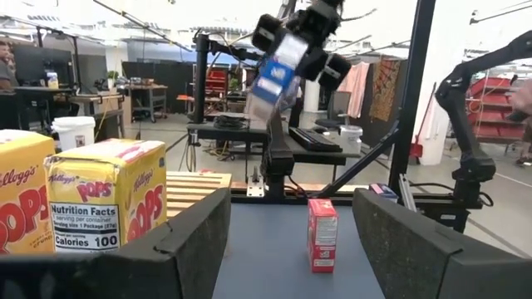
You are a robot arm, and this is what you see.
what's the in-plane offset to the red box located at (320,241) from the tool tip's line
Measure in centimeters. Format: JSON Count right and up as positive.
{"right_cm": 8.2, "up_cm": -25.7}
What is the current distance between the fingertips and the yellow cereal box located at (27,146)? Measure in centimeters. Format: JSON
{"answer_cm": 18.1}
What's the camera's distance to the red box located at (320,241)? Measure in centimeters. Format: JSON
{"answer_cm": 47.8}
